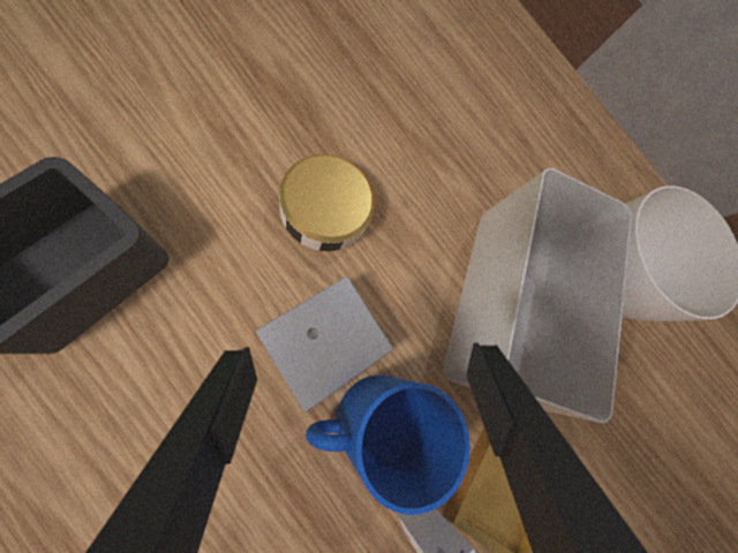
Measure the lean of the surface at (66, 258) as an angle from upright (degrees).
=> 90
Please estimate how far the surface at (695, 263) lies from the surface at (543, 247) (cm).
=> 14.9
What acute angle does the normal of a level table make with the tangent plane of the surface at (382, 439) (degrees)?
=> 90
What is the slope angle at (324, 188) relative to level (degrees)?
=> 0
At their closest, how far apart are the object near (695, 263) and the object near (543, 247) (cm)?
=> 0.5
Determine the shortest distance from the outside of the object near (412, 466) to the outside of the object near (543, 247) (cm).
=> 3.7
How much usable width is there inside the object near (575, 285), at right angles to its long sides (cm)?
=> 9.0
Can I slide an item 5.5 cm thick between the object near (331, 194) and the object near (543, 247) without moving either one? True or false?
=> true
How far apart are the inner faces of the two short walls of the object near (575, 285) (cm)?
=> 18.6
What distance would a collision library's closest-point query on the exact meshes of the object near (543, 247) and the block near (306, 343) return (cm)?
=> 6.4
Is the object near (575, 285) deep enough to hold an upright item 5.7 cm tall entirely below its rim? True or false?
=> true
